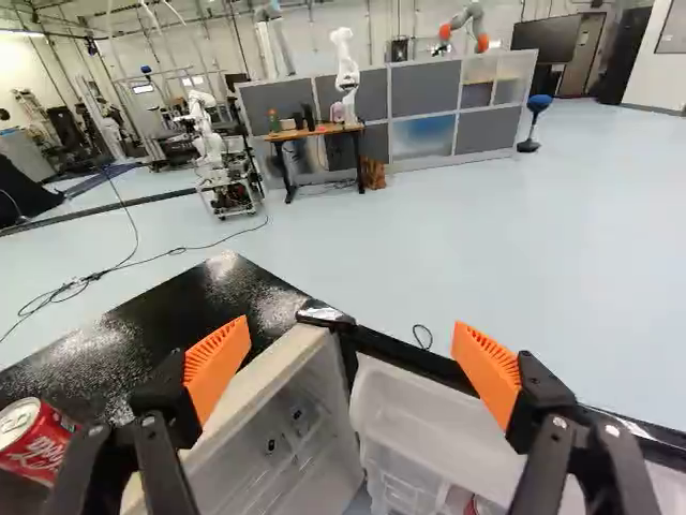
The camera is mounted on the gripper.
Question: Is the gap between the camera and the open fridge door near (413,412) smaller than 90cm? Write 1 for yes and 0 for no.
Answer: 1

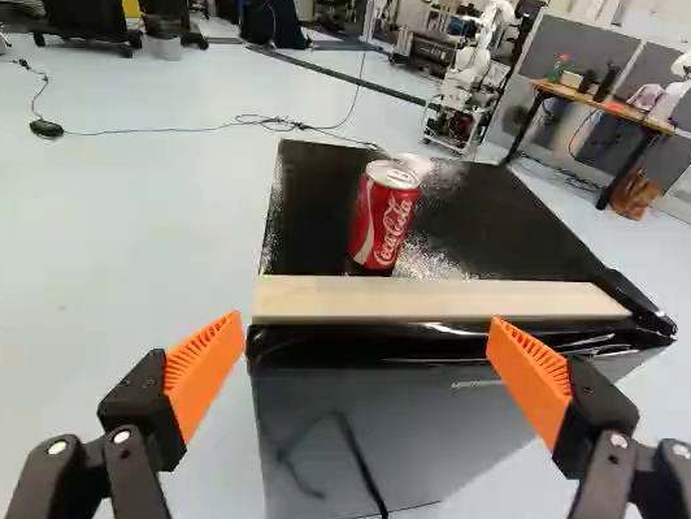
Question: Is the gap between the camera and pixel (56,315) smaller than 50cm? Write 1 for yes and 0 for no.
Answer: 0

